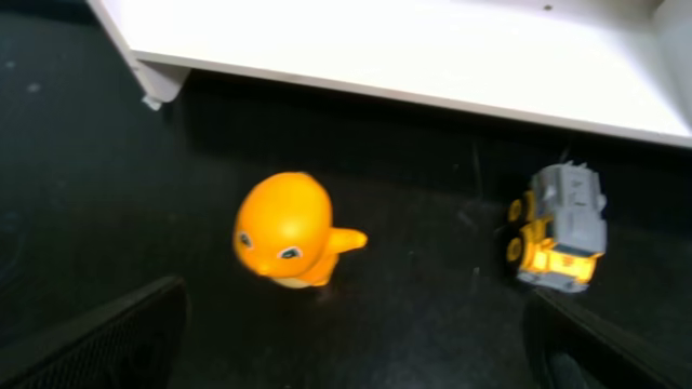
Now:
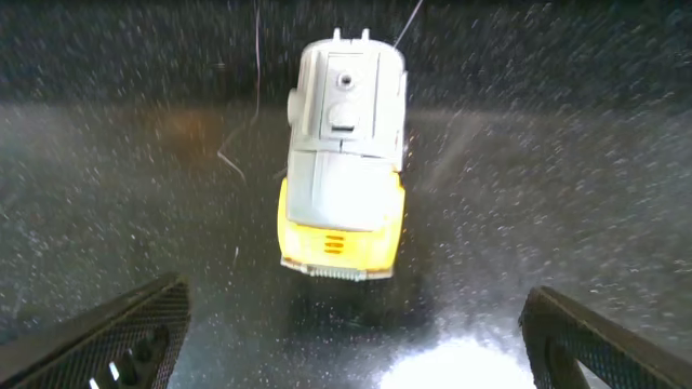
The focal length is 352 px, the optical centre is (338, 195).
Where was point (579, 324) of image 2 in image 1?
on the gripper
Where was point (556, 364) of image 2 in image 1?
on the gripper
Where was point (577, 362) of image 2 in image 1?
on the gripper
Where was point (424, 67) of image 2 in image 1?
hidden
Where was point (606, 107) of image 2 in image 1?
out of view
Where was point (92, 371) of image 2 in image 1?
on the gripper
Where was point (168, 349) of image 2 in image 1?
on the gripper
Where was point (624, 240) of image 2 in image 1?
out of view
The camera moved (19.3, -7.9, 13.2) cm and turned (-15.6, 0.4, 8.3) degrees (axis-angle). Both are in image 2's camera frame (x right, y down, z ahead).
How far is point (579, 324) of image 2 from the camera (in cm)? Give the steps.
In image 1: it moves with the camera, so can't triangulate
Depth by eye ~ 7.6 cm
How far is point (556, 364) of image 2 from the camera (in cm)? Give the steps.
In image 1: it moves with the camera, so can't triangulate
Depth by eye ~ 8.3 cm
